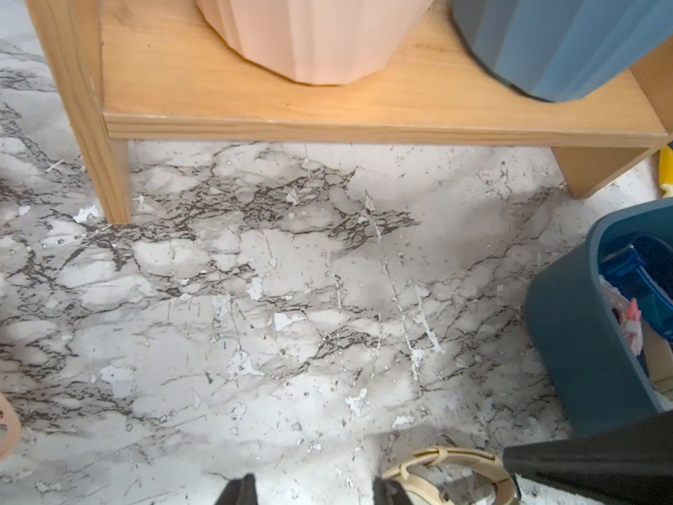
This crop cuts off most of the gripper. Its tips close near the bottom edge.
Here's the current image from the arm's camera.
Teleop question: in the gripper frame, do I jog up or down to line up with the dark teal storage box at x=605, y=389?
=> Down
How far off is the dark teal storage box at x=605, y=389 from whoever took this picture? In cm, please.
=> 20.8 centimeters
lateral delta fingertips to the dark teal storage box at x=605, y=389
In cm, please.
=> Right by 16.2 centimeters
